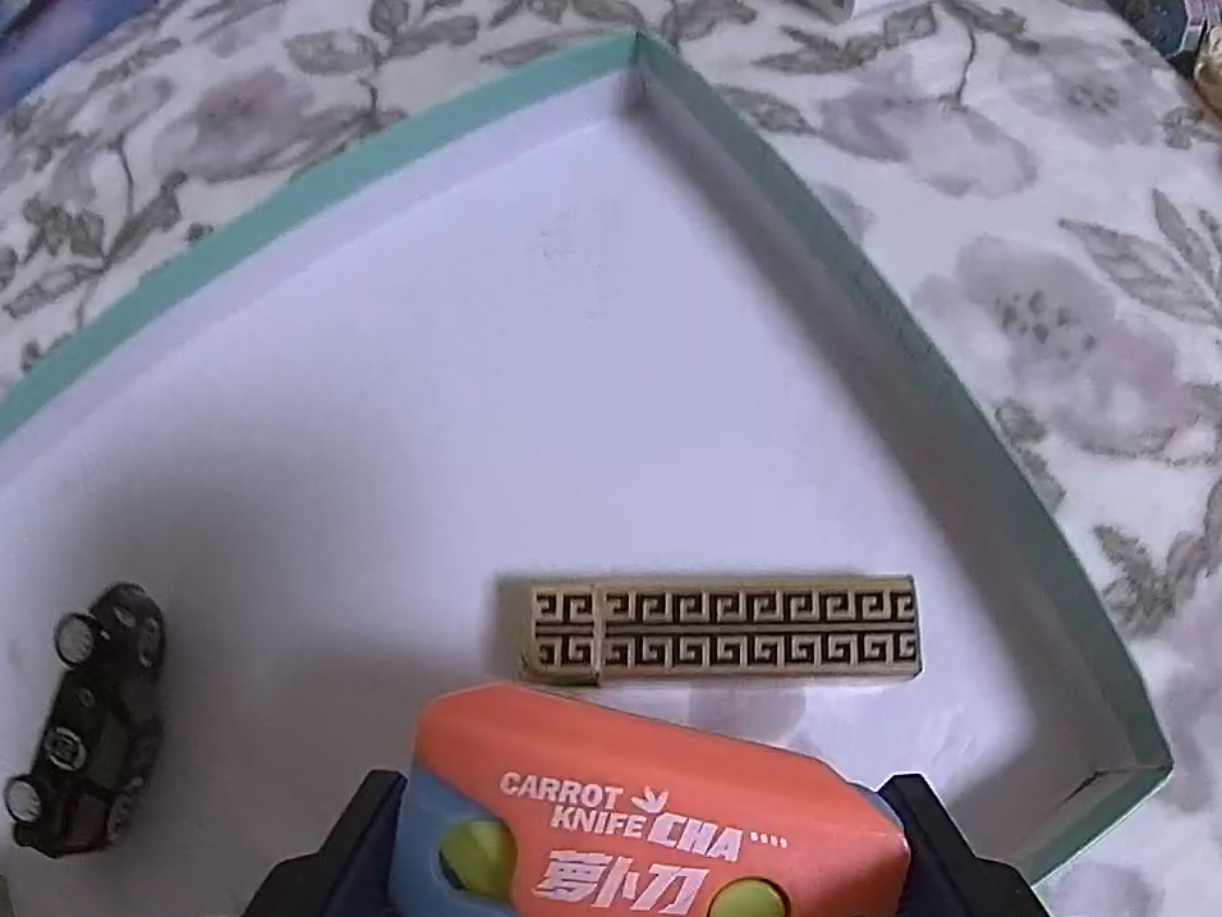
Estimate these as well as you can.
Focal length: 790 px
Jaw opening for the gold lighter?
2.1 cm
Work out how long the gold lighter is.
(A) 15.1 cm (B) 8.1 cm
(B) 8.1 cm
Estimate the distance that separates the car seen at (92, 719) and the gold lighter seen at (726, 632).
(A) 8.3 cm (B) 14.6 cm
(B) 14.6 cm
